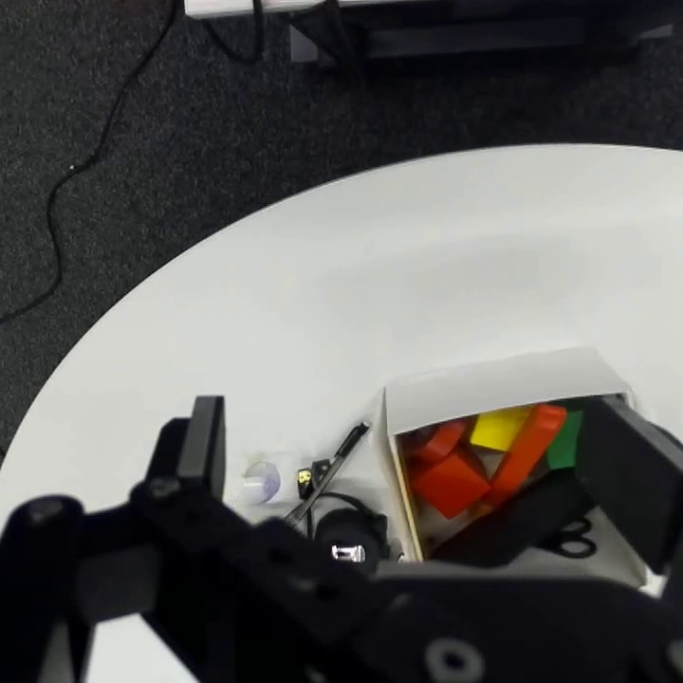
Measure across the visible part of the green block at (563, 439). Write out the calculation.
Actual size ~ 4.9 cm
Endpoints: (558, 469), (568, 413)
Apparent size = sqrt((568 - 558)**2 + (469 - 413)**2) = 57 px
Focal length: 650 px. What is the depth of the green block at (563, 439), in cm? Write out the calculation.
Depth = focal length * actual size / apparent size = 650 * 4.9 / 57 = 55.9 cm
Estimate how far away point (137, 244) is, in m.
1.37
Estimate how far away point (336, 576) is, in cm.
8.7
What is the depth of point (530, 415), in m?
0.52
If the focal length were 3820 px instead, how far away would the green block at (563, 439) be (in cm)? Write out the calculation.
Depth = focal length * actual size / apparent size = 3820 * 4.9 / 57 = 328.4 cm
